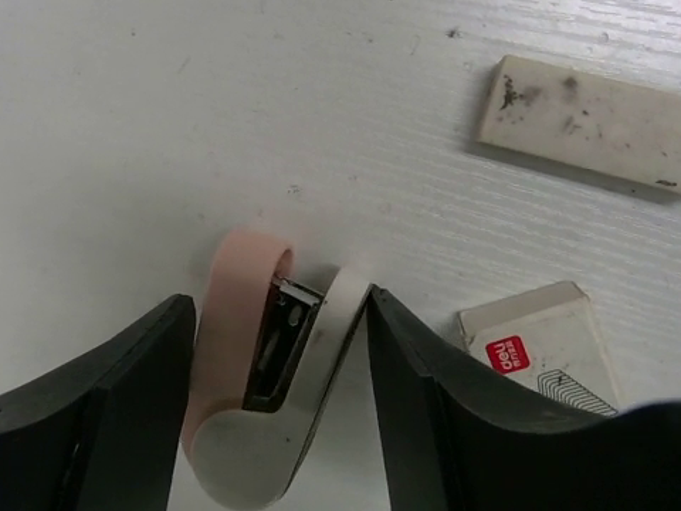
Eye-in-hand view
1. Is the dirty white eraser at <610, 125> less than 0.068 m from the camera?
no
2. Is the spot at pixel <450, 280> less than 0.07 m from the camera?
no
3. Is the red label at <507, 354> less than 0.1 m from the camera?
no
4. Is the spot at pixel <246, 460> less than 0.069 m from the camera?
no
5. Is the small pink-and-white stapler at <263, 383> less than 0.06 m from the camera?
no
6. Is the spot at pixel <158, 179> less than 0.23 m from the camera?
yes
